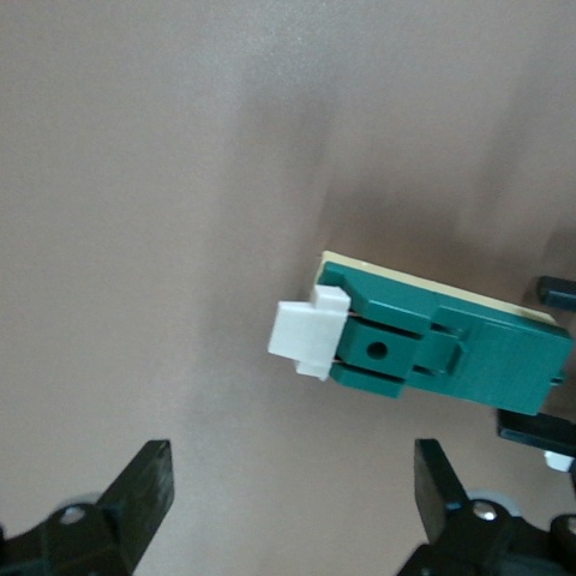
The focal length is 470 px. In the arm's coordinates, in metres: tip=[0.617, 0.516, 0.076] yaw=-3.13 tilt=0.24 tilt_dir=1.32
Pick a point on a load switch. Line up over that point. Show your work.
Load switch: pixel (445, 348)
Spot straight below the gripper: (310, 350)
Gap right in the picture: about 0.062 m
Gap up in the picture: about 0.017 m
Picture right, in the arm's axes = (cos(yaw), sin(yaw)) = (cos(-3.13), sin(-3.13)) = (-1.000, -0.012)
Picture up, in the arm's axes = (-sin(yaw), cos(yaw)) = (0.012, -1.000)
Move = gap right * picture right + gap up * picture up = 0.062 * (-1.000, -0.012) + 0.017 * (0.012, -1.000) = (-0.062, -0.018) m
Goal = tip + move = (0.617, 0.516) + (-0.062, -0.018) = (0.555, 0.498) m
Distance to move = sqrt((-0.062)^2 + (-0.018)^2) = 0.065 m
Lined up before moving (within 0.02 m)? 0.065 >= 0.02, so no
